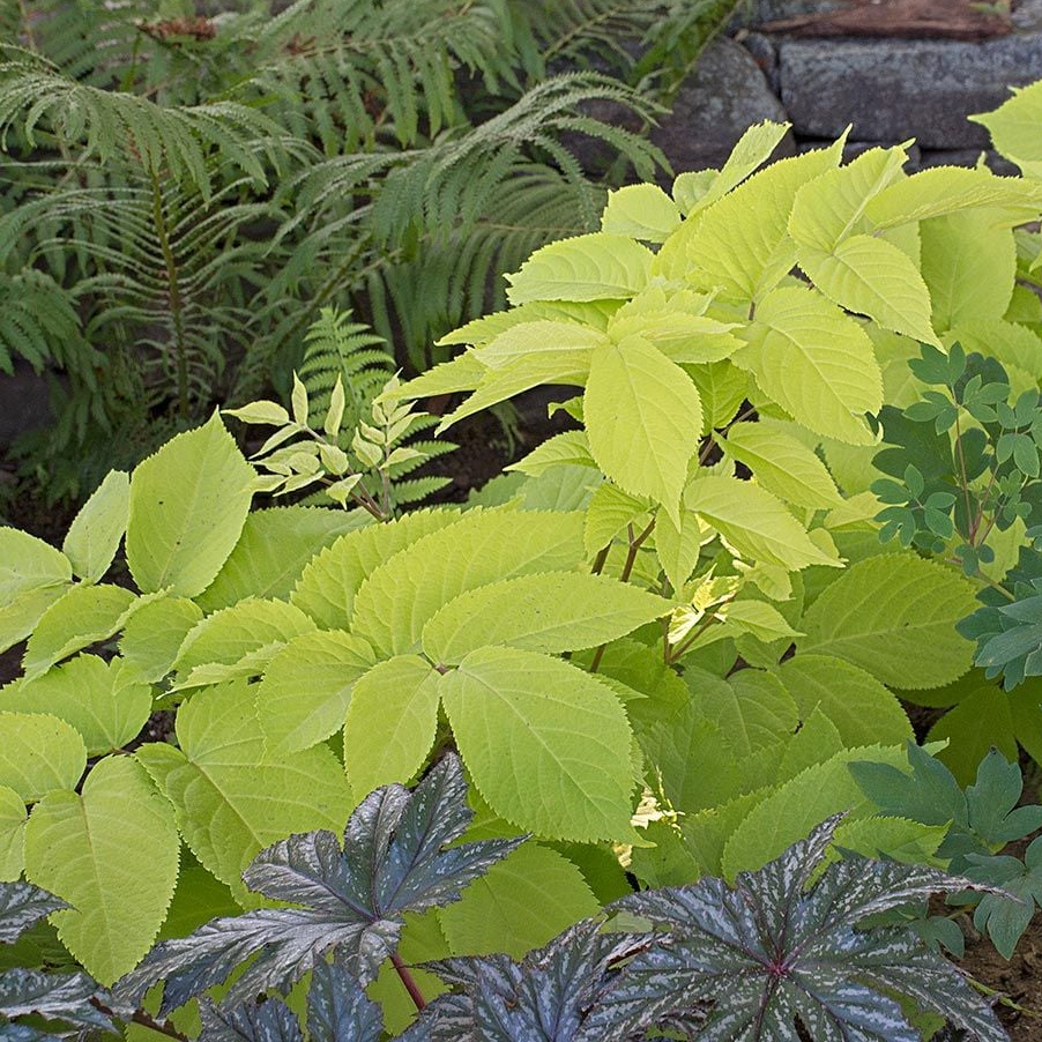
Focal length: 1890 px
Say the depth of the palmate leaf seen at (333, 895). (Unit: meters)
1.016 m
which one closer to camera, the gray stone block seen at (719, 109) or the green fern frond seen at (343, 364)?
the green fern frond
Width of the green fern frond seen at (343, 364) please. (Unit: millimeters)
110 mm
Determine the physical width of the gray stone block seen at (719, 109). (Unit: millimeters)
192 mm
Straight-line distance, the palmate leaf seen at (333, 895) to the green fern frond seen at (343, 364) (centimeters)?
73.4 cm
